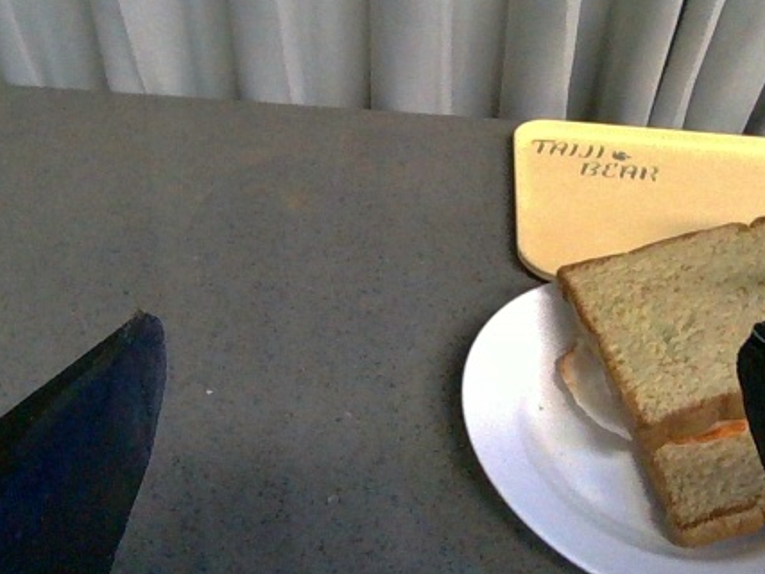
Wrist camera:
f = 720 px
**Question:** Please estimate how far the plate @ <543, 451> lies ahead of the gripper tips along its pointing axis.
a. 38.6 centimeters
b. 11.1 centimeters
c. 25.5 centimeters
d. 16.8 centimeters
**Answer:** d

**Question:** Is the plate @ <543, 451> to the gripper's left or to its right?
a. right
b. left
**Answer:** a

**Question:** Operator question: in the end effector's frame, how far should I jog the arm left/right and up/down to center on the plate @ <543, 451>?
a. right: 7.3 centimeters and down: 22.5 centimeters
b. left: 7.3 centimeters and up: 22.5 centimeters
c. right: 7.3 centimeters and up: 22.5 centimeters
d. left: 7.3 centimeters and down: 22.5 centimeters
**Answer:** a

